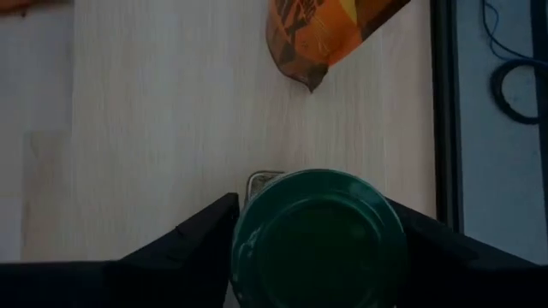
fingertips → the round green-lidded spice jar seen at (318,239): 0.039 m
